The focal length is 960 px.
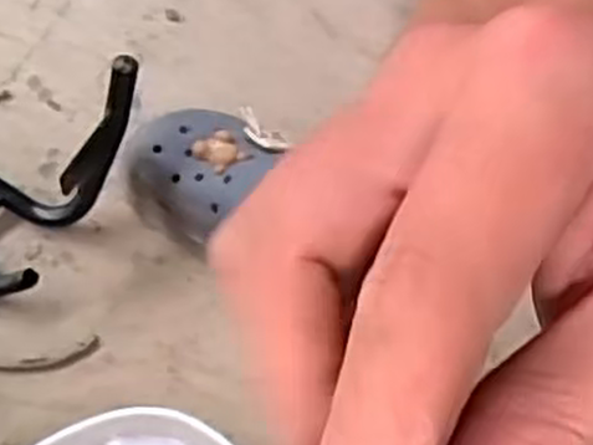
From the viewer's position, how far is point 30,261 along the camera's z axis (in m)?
0.753

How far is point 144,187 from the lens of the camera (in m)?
0.742

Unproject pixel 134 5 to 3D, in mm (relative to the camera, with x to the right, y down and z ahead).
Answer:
(-152, -203, 885)

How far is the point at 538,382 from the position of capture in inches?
5.86

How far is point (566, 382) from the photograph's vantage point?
0.491 ft

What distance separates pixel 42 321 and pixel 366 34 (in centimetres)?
38.3

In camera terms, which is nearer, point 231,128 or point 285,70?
point 231,128

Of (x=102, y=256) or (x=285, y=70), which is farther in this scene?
(x=285, y=70)

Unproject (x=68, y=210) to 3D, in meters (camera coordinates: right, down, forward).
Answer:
(-0.180, -0.009, 0.745)

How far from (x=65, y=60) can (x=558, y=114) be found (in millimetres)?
764

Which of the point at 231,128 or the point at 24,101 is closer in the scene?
the point at 231,128

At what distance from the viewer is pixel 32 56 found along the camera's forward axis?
2.832ft

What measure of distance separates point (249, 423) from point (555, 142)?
57.8 cm

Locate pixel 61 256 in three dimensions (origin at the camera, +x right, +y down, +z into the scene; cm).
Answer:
(-18.8, 2.7, 75.4)

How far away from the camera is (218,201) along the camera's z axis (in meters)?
0.710

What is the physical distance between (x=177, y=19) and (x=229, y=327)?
12.43 inches

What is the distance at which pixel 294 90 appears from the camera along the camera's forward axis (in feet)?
2.773

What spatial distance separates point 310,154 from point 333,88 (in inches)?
27.87

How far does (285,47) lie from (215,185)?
202 mm

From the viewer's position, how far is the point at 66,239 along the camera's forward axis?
759mm

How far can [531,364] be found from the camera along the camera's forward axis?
150 mm
